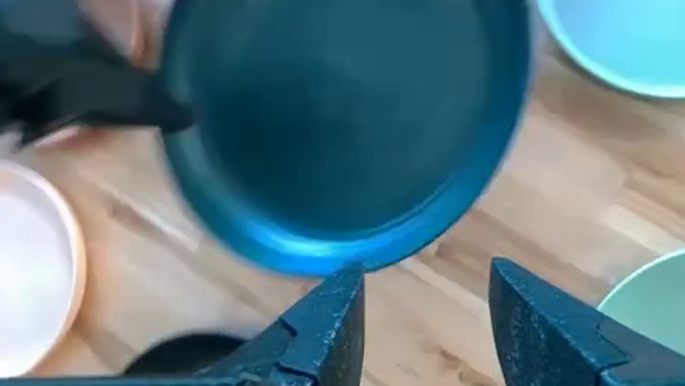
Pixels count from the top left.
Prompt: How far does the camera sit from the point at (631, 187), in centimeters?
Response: roughly 30.2 cm

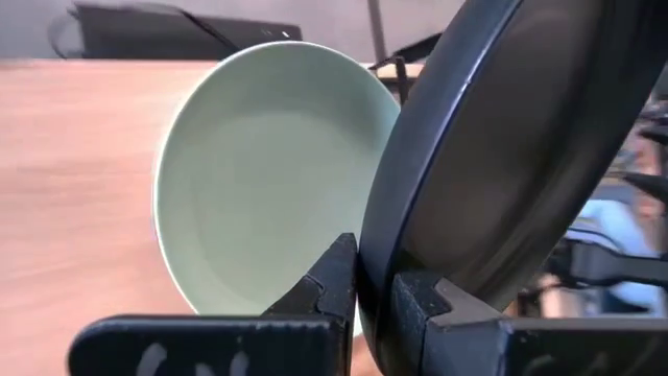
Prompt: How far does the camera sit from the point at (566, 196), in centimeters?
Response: roughly 19.0 cm

